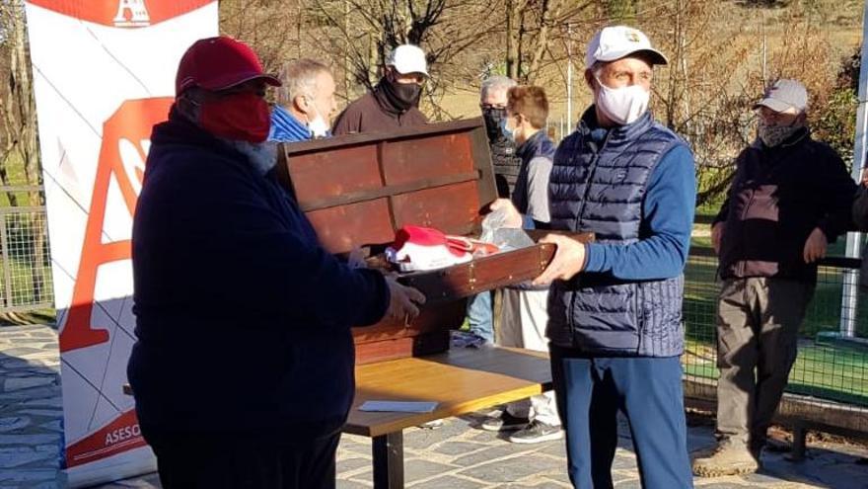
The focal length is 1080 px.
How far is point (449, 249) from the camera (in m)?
3.67
